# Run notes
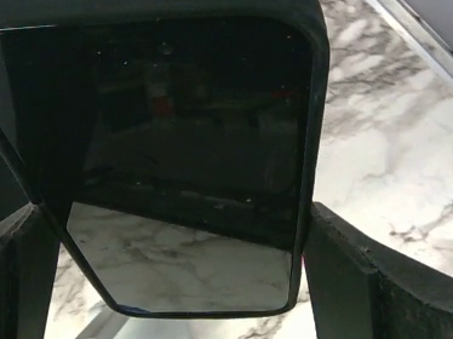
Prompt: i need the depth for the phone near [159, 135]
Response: 10.6 cm

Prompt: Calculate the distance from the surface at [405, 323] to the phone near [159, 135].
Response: 6.1 cm

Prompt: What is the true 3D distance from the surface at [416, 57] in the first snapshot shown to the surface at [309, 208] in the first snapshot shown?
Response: 22.3 cm

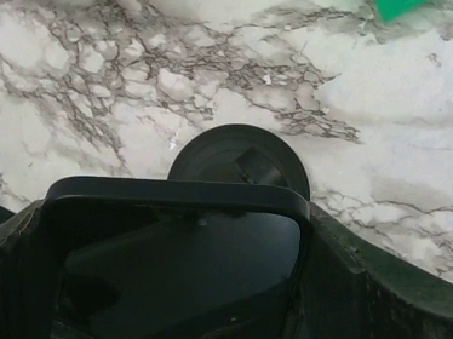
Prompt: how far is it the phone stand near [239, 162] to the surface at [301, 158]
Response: 4.9 cm

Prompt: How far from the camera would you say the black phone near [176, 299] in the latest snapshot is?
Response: 14.2 cm

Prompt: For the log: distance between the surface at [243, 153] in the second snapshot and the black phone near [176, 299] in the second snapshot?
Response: 24.5 cm

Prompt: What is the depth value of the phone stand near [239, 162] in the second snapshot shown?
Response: 37.6 cm

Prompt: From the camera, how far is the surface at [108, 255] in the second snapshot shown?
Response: 13.0 cm

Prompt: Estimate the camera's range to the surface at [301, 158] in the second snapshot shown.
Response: 38.0 cm

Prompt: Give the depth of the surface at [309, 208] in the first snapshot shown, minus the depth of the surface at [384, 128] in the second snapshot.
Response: -23.6 cm

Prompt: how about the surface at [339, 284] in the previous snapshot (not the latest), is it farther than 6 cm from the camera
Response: yes

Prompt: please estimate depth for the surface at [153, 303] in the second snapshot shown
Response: 14.3 cm

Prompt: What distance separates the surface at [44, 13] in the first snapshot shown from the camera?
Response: 8.2 cm

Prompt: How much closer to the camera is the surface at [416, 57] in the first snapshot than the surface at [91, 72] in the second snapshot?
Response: 13.4 cm

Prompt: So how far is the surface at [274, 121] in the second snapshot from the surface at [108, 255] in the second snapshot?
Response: 27.6 cm

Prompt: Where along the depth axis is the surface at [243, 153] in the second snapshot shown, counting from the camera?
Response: 38.0 cm

